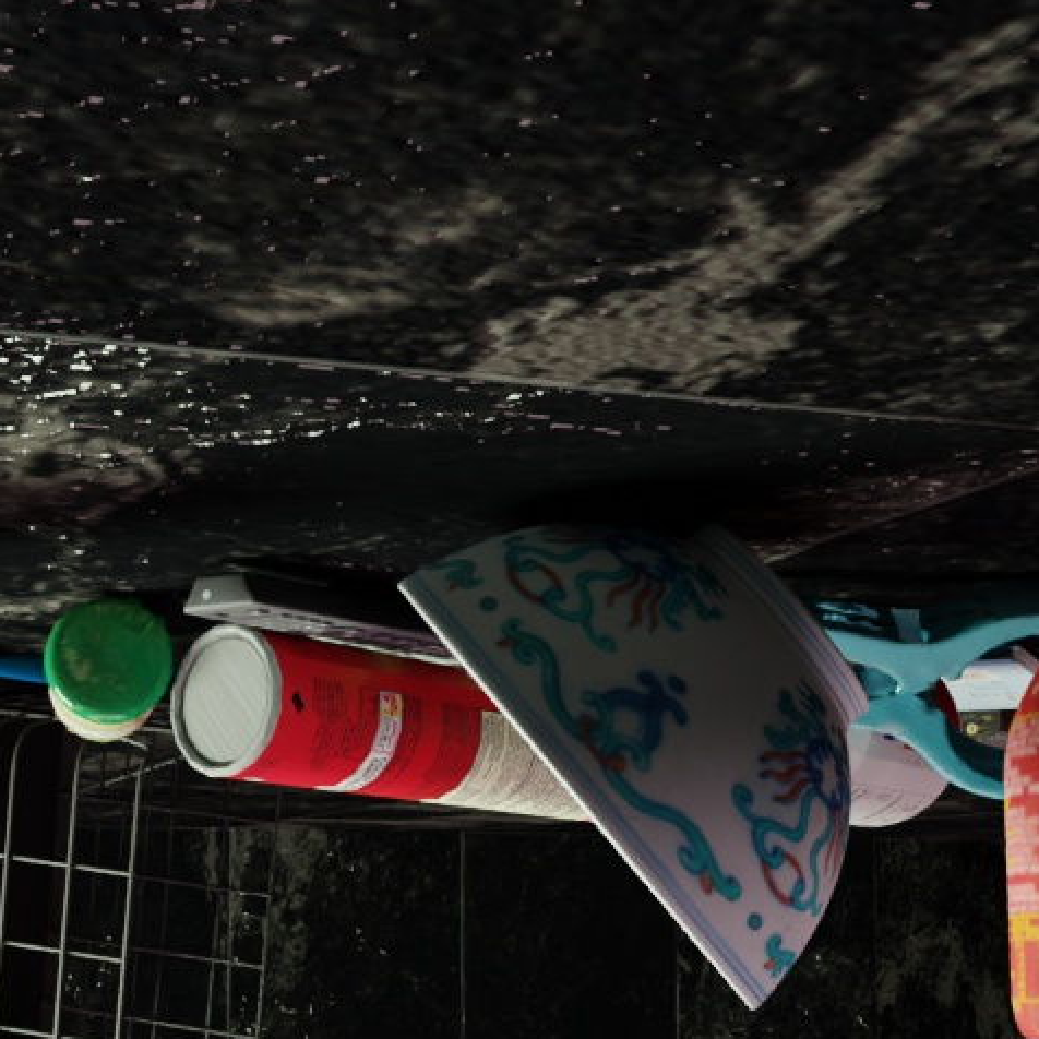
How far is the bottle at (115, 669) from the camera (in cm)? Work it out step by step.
Opposite edges: (107, 597), (107, 742)
Actual size across the line of sight: about 5.1 cm
Size in the image = 742 - 597 = 145 px
Focal length: about 2000 px
Distance = focal length * actual size / size in the image = 2000 * 5.1 / 145 = 70.3 cm
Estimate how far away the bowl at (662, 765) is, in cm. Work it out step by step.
Opposite edges: (418, 570), (773, 995)
Actual size across the line of sight: about 14.5 cm
Size in the image = sqrt((773 - 418)^2 + (995 - 570)^2) = 554 px
Distance = focal length * actual size / size in the image = 2000 * 14.5 / 554 = 52.3 cm
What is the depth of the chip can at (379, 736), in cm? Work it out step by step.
Opposite edges: (169, 725), (554, 775)
Actual size across the line of sight: about 14.0 cm
Size in the image = sqrt((554 - 169)^2 + (775 - 725)^2) = 388 px
Distance = focal length * actual size / size in the image = 2000 * 14.0 / 388 = 72.2 cm
